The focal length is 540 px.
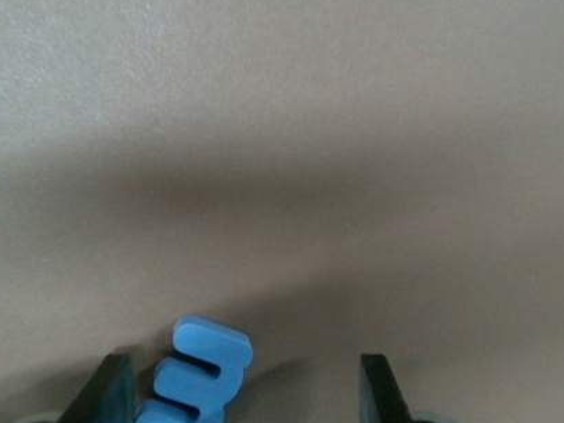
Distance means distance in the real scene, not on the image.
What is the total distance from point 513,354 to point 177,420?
0.12m

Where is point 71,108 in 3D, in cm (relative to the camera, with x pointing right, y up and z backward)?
(-5.8, 2.8, -14.5)

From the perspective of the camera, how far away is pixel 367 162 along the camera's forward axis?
0.17 m

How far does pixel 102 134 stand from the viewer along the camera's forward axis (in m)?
0.15

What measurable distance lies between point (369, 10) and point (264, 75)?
0.04m

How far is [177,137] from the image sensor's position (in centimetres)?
15.2

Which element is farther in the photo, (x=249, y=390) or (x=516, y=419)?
(x=516, y=419)

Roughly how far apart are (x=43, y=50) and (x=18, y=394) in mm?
97

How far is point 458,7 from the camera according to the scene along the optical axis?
164 mm

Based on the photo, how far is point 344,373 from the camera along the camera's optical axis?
0.18 metres

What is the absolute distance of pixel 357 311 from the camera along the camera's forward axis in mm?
173

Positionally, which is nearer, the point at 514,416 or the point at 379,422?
the point at 379,422

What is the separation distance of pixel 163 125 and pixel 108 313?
0.06m

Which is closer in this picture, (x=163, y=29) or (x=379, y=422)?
(x=379, y=422)

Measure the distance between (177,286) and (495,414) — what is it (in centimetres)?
12.0

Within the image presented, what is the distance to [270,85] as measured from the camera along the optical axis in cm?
15.5

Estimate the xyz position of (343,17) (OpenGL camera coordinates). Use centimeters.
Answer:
(1.8, 5.8, -15.6)

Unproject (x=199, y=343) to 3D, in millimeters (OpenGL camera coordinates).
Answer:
(-24, -38, -157)

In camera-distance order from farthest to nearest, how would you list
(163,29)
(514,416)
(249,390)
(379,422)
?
(514,416)
(249,390)
(163,29)
(379,422)

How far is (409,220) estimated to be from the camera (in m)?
0.17

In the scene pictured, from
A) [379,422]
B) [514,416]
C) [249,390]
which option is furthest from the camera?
[514,416]

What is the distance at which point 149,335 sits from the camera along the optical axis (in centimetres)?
16.0

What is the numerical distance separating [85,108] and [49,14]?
0.03 metres
